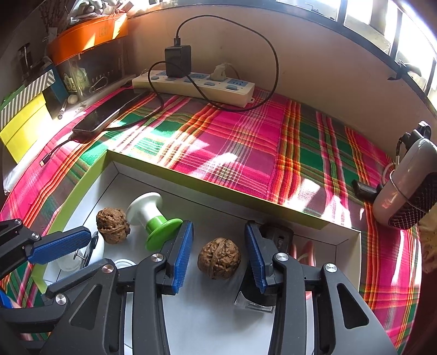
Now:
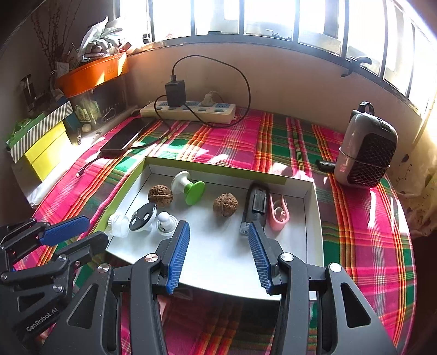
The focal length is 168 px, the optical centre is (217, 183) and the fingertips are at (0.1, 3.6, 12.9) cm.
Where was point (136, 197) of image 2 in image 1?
[93, 209]
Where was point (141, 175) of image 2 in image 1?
[101, 178]
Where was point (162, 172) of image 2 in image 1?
[132, 175]
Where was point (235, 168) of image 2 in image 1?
[244, 190]
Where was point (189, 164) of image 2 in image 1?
[169, 173]
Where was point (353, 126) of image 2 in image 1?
[415, 157]
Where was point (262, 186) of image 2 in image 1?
[283, 228]
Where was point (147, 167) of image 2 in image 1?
[112, 165]
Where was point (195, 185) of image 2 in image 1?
[163, 226]
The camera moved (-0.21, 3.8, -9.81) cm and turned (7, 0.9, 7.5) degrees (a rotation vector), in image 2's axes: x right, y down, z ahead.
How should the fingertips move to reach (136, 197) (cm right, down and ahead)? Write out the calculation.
Same point in image 1: (93, 209)
Lens distortion: too large to triangulate
Estimated depth: about 22.2 cm
Right of the camera: about -11.7 cm
Down from the camera: about 2.0 cm
From the fingertips = (right, down, depth) - fingertips = (-11.7, 2.0, 22.2) - (0.1, 3.6, 12.9) = (-11.8, -1.6, 9.3) cm
If I closed now, would that point be between the fingertips? no
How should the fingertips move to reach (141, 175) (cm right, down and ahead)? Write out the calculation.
Same point in image 1: (101, 178)
Lens distortion: too large to triangulate
Estimated depth: about 22.8 cm
Right of the camera: about -11.1 cm
Down from the camera: about -1.1 cm
From the fingertips = (right, down, depth) - fingertips = (-11.1, -1.1, 22.8) - (0.1, 3.6, 12.9) = (-11.2, -4.7, 9.9) cm
If I closed now, would that point be between the fingertips? no
